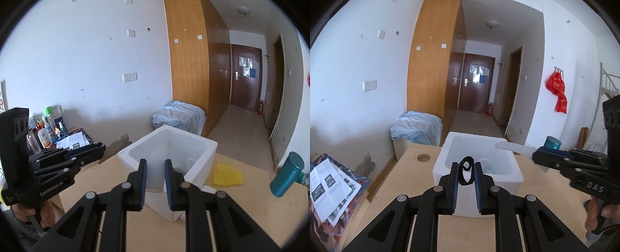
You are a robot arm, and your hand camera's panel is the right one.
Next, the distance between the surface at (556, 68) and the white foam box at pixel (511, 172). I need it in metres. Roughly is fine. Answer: about 1.87 m
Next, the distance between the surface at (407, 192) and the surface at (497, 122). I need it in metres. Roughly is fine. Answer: about 3.24 m
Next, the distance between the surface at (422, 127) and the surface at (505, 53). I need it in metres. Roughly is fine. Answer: about 3.23 m
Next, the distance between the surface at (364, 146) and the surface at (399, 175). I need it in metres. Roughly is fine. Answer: about 0.83 m
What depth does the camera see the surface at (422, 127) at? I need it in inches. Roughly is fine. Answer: about 50 in
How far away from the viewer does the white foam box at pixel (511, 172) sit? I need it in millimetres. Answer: about 225 mm
